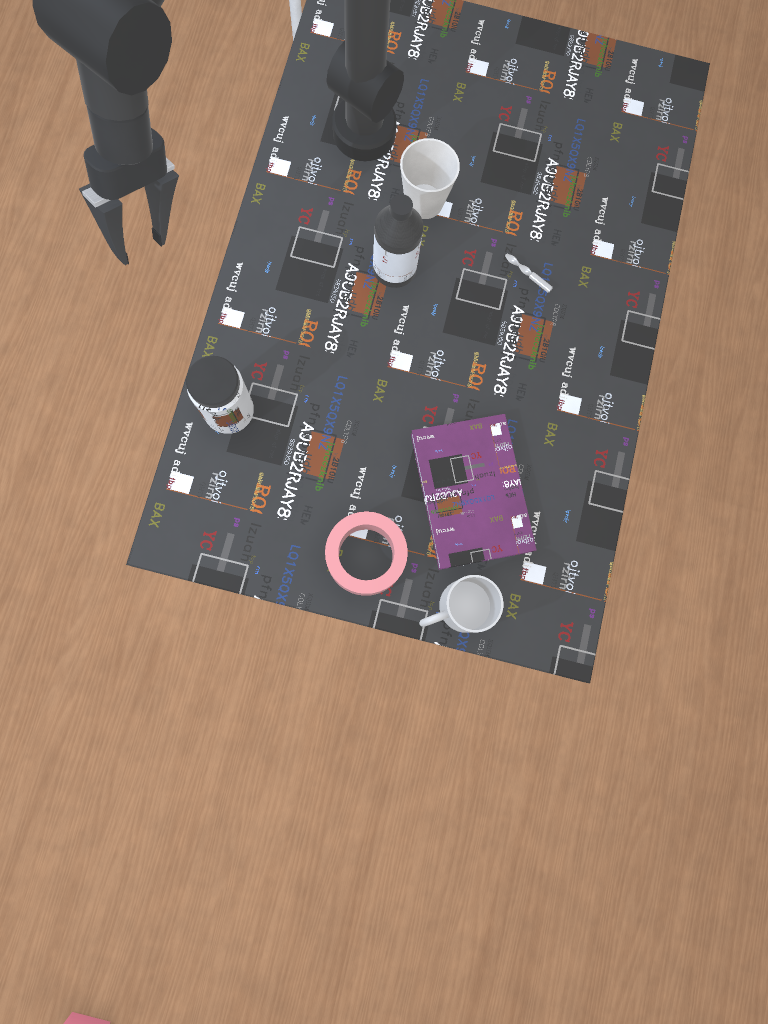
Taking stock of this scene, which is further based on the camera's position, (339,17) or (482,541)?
(339,17)

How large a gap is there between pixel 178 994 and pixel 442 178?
1802 mm

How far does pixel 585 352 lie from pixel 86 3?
2.490 ft

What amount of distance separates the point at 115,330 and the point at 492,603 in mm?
1408

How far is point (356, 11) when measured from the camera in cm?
86.7

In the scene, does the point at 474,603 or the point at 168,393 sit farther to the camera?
the point at 168,393

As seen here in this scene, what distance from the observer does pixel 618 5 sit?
7.021 feet

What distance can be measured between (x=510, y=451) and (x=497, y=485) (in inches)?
2.13

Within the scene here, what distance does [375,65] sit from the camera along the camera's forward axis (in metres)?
0.95

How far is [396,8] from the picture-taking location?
115.9 centimetres

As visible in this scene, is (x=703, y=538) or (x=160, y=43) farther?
(x=703, y=538)

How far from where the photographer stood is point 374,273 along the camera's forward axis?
1.07 meters

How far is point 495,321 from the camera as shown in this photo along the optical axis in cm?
107.1

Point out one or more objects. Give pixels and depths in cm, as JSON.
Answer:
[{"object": "jar", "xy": [219, 394], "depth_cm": 90.2}, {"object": "cup", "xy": [428, 173], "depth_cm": 108.1}]

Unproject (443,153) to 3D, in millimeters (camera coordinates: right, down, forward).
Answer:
(87, -526, 1036)

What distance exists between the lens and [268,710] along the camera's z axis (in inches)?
68.68

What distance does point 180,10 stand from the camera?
2.07m

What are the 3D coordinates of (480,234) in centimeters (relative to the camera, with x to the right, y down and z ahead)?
(15.0, -43.0, 109.5)
